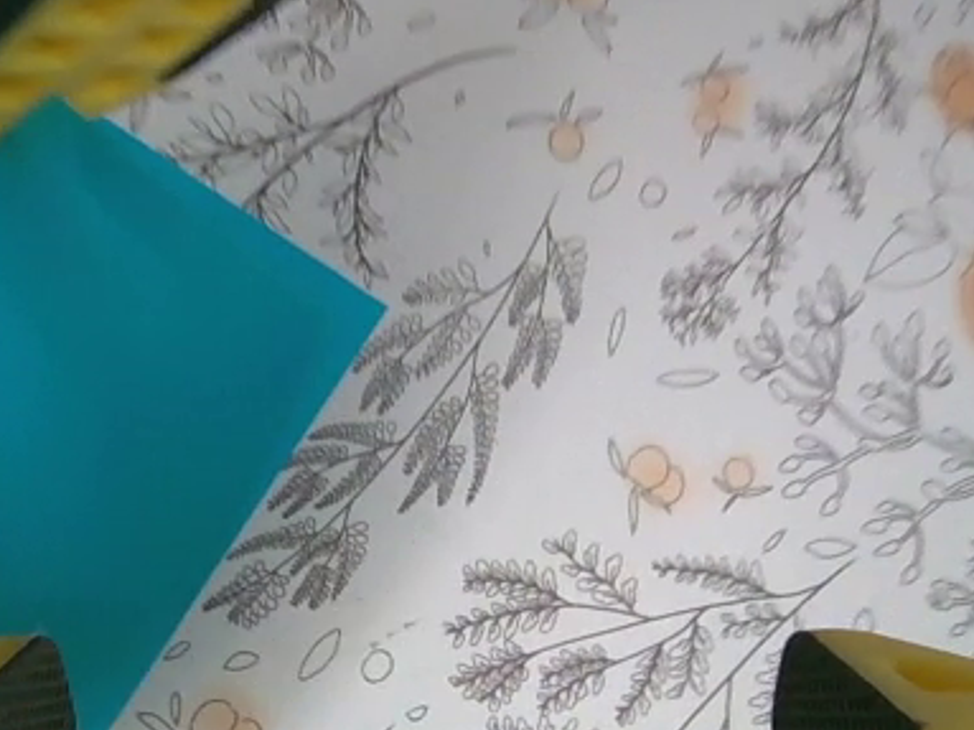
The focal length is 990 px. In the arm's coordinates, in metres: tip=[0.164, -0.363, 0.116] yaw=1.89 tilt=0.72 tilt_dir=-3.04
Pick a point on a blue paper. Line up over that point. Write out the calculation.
Blue paper: pixel (13, 380)
Where the gripper would land: (322, 622)
Error right in the image: about -0.060 m
Error up in the image: about 0.045 m
Image right, in the arm's axes = (cos(yaw), sin(yaw)) = (cos(1.89), sin(1.89)) = (-0.314, 0.949)
Image up, in the arm's axes = (-sin(yaw), cos(yaw)) = (-0.949, -0.314)
Move = error right * image right + error up * image up = -0.060 * (-0.314, 0.949) + 0.045 * (-0.949, -0.314) = (-0.024, -0.071) m
Target = tip + move = (0.164, -0.363) + (-0.024, -0.071) = (0.140, -0.434) m
Length of the move = sqrt((-0.024)^2 + (-0.071)^2) = 0.075 m
Already lined up (within 0.02 m)? 0.075 >= 0.02, so no
